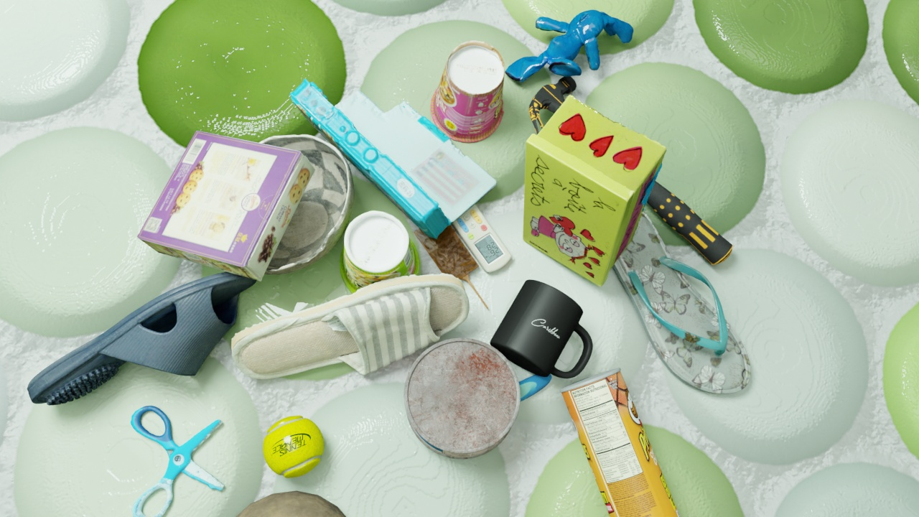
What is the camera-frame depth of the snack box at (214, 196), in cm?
72.3
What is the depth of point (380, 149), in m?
0.762
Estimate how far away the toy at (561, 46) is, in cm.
86.2
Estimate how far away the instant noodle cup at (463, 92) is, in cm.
82.0
